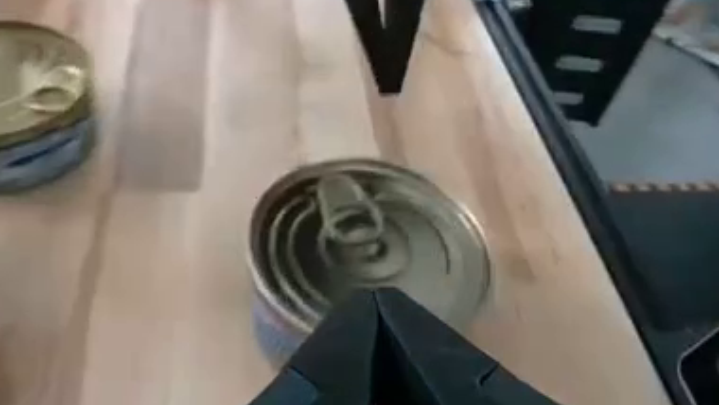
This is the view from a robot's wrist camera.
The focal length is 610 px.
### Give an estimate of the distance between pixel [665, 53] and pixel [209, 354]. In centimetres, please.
About 232.3 centimetres.

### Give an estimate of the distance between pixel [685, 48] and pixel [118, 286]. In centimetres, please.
About 240.7 centimetres.

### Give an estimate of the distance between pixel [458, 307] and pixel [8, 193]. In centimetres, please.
About 19.3 centimetres.

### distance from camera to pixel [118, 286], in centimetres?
About 23.2 centimetres.

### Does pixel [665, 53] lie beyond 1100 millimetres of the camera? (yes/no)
Yes.

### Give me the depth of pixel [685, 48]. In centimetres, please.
About 221.7 centimetres.

